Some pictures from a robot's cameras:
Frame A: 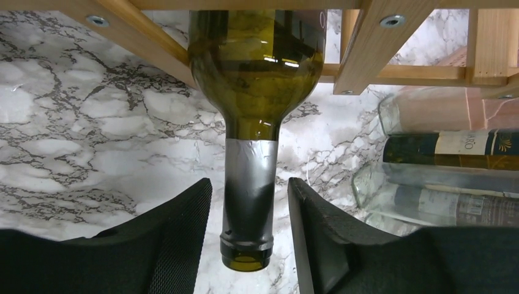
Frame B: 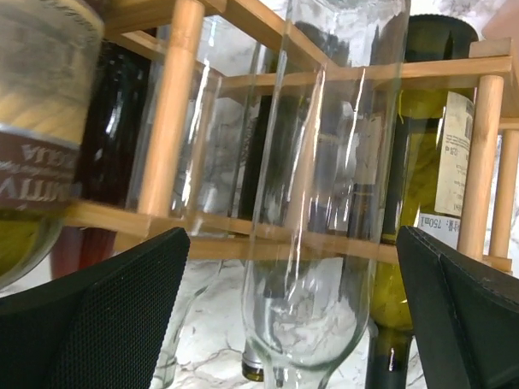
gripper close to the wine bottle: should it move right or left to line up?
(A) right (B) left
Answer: B
